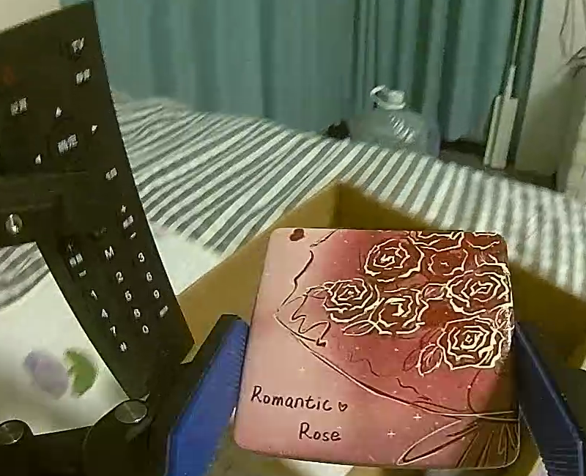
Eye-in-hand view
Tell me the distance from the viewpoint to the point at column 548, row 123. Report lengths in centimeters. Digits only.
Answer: 182.7
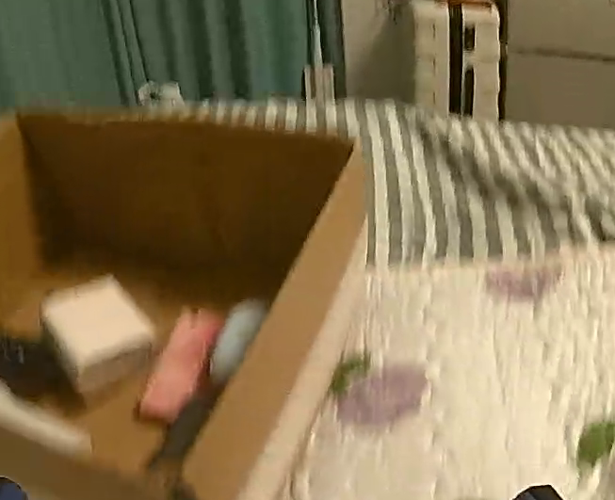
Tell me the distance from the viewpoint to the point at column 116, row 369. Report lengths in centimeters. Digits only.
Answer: 28.5
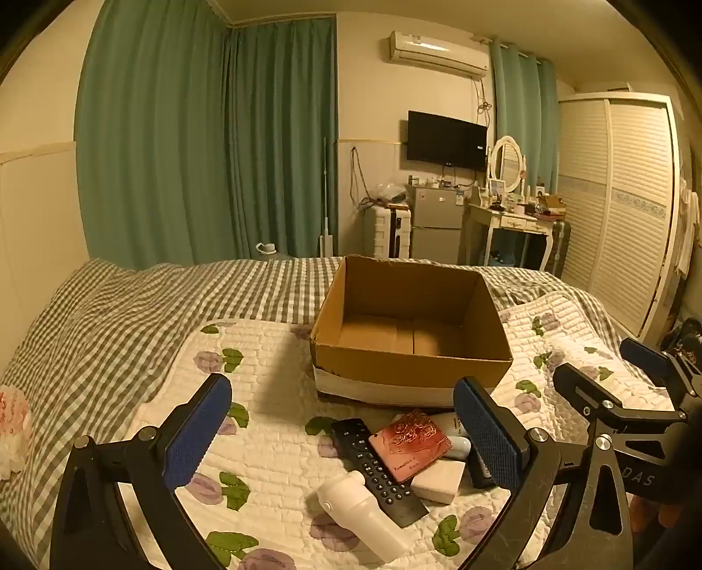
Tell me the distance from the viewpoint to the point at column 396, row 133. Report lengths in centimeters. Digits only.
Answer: 185.8
